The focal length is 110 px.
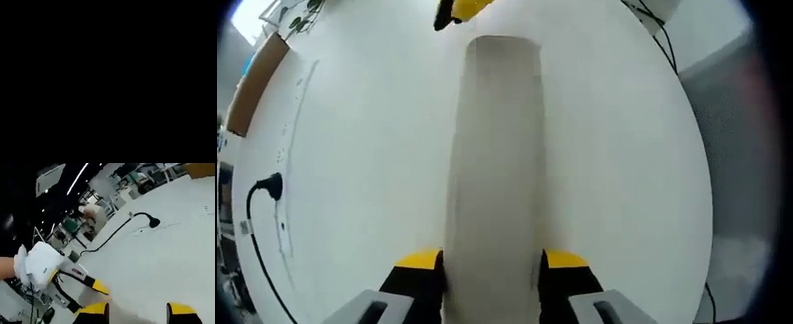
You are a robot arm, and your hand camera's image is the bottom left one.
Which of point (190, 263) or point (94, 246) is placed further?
point (94, 246)

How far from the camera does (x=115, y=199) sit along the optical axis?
350.4cm

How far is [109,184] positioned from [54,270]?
6519 millimetres

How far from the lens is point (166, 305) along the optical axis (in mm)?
139

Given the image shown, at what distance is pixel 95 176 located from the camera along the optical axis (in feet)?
18.440

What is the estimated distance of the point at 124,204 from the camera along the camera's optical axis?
3.525 metres

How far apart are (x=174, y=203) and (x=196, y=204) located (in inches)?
4.56

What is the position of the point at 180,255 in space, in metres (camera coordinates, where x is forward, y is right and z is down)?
(0.189, 0.141, 0.022)

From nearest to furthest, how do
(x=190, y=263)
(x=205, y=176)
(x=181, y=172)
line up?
(x=190, y=263) < (x=205, y=176) < (x=181, y=172)

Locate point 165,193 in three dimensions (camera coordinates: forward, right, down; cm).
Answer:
(55.2, 31.2, -29.8)

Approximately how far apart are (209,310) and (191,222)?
0.226 metres

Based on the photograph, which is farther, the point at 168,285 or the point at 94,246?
the point at 94,246

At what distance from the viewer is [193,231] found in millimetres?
205

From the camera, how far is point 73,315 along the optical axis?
0.295 meters

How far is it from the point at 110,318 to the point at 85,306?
0.379 ft

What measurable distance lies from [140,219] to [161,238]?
0.754ft

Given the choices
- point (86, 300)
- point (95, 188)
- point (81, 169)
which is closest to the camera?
point (86, 300)

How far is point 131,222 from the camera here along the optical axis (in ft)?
1.765

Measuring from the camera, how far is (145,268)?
0.780ft

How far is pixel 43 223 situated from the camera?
4359mm

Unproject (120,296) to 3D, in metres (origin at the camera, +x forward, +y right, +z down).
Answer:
(0.224, 0.025, 0.113)

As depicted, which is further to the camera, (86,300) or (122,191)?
(122,191)

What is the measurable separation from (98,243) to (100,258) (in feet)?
0.654
